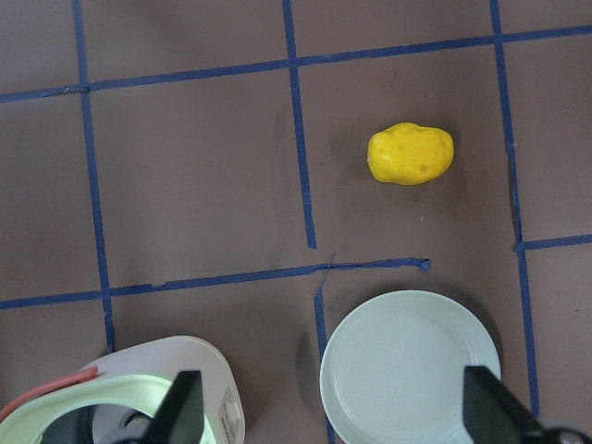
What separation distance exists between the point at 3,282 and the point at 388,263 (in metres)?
0.452

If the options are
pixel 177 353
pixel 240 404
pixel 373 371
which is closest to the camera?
pixel 177 353

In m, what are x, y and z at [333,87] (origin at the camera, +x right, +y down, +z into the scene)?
(0.041, -0.155, 0.495)

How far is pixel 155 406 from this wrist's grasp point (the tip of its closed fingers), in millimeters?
217

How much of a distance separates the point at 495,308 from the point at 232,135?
1.194 feet

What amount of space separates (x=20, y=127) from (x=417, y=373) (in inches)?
21.31

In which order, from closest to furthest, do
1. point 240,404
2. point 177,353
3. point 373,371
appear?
point 177,353 → point 240,404 → point 373,371

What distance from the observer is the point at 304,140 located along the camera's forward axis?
0.497 meters

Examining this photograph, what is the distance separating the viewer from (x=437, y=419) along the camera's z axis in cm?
49.2

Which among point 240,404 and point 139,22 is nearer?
point 240,404

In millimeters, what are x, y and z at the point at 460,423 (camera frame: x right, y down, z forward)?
(185, 230, 490)

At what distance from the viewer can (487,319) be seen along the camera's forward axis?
19.59 inches

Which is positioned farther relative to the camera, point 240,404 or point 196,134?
point 196,134

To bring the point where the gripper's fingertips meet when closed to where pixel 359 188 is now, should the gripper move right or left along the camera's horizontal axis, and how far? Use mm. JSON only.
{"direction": "right", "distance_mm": 59}

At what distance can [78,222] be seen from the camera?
0.502m

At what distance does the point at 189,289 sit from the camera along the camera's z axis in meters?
0.502

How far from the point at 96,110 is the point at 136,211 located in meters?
0.126

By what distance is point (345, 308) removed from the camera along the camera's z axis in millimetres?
500

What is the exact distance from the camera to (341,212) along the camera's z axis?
498 millimetres

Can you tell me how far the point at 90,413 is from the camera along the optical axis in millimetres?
442

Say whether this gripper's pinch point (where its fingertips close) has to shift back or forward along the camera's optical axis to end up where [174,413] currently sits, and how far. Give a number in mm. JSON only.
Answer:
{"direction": "back", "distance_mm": 43}

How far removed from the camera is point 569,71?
491 mm

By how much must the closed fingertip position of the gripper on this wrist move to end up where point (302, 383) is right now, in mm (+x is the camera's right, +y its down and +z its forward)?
(-7, 131, 343)

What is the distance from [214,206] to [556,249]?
39.8 centimetres

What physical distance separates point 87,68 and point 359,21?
1.049ft

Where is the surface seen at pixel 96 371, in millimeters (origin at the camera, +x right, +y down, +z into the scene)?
(-171, 127, 366)

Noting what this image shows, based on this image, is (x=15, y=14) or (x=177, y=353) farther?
(x=15, y=14)
